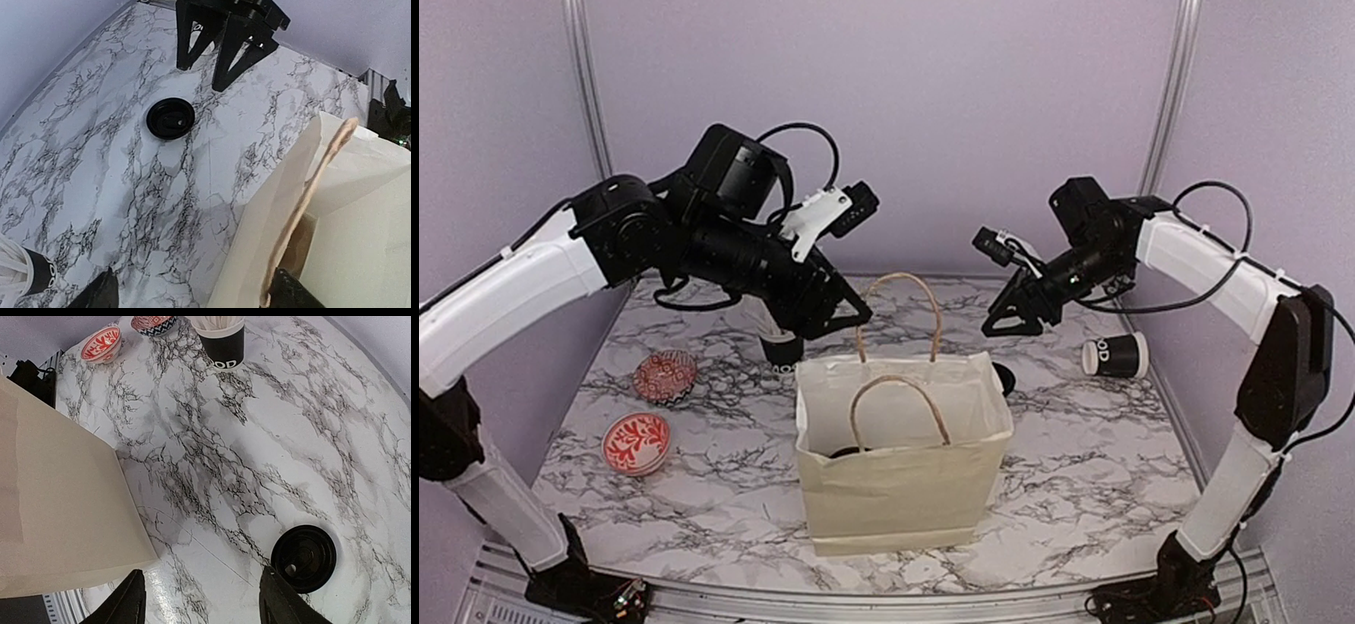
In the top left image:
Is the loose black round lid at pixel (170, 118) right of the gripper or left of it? left
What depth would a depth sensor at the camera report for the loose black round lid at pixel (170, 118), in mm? about 496mm
